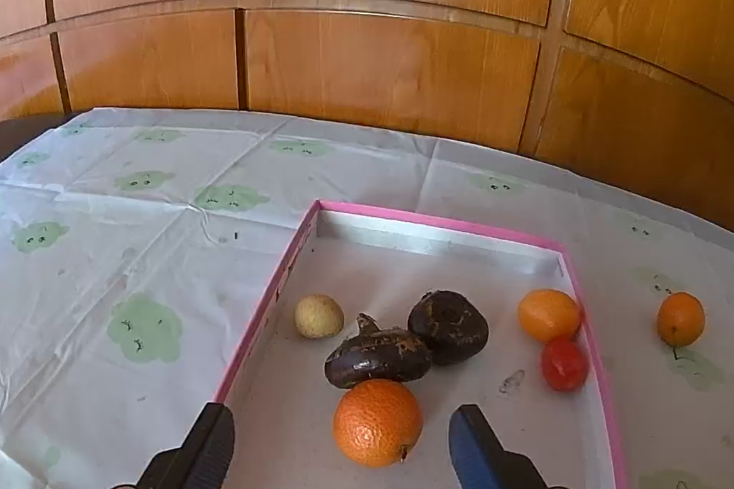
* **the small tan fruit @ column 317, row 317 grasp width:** 1.1in
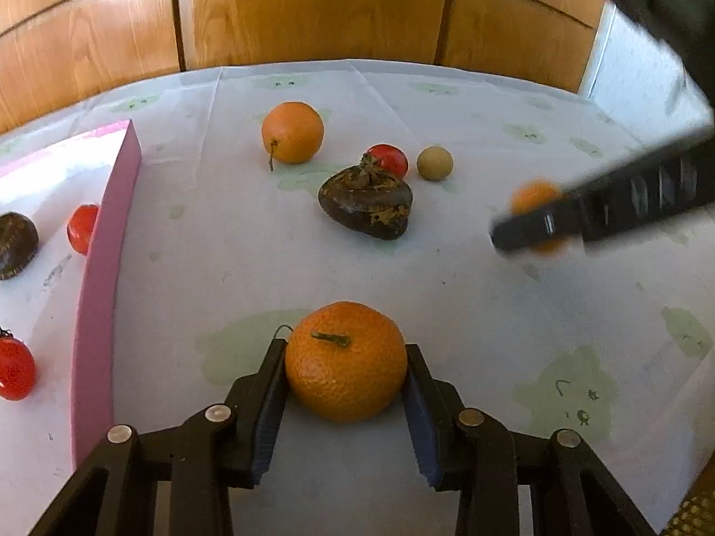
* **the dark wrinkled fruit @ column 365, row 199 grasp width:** 1.8in
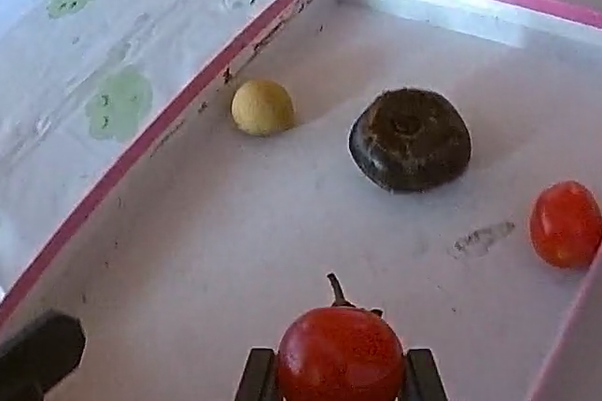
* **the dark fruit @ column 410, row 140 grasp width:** 1.9in
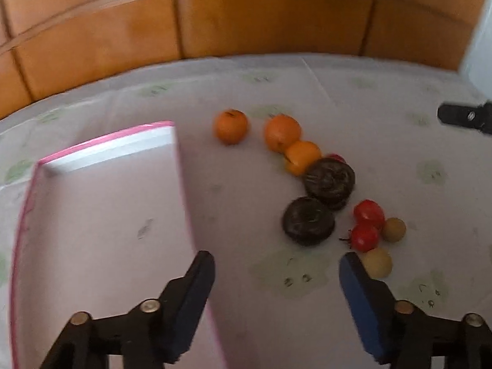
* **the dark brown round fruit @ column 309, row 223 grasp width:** 1.8in
